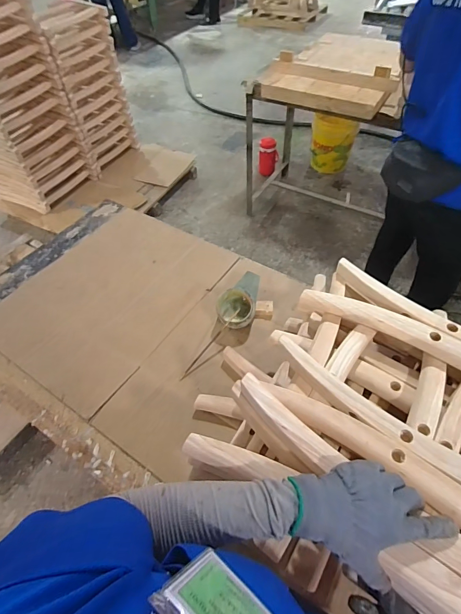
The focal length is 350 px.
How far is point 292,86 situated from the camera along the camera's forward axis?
62.53 inches

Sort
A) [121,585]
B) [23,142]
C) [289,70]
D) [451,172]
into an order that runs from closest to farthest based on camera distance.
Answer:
1. [121,585]
2. [451,172]
3. [289,70]
4. [23,142]

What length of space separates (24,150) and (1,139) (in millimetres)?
197

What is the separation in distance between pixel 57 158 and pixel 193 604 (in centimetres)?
275.3

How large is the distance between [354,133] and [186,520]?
8.795 ft

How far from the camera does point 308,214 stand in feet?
7.776

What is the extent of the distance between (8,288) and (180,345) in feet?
1.738

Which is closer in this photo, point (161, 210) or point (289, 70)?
point (289, 70)

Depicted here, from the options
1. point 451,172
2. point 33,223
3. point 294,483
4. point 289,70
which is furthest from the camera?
point 33,223

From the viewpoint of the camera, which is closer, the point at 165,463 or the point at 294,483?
the point at 294,483

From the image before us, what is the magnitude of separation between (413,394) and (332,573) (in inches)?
11.94

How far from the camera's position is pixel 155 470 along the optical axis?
0.644 m

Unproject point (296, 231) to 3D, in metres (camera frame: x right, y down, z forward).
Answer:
(0.435, -0.498, 2.273)

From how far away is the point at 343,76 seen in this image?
60.58 inches

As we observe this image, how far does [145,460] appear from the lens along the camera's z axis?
0.655 m

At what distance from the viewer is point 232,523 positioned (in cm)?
35.8

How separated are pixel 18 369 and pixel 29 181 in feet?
6.321

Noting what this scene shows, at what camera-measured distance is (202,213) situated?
243.3 centimetres

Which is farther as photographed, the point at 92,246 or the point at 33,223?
the point at 33,223

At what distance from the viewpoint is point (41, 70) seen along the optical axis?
2.155 metres

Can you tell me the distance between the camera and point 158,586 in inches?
9.39

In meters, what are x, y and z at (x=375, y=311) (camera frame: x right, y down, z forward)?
(0.260, 0.007, 0.620)

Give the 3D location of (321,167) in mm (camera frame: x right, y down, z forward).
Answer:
(691, -1064, 2628)
